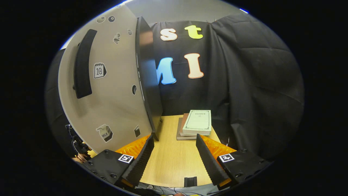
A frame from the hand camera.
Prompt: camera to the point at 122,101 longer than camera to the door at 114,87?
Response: yes

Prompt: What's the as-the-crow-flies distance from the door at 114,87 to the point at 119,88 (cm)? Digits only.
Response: 2.4

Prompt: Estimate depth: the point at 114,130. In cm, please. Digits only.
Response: 17.2

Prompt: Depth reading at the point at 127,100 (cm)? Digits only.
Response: 25.3

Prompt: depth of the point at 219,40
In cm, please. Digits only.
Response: 61.8

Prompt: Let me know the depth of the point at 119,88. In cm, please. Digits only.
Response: 21.2

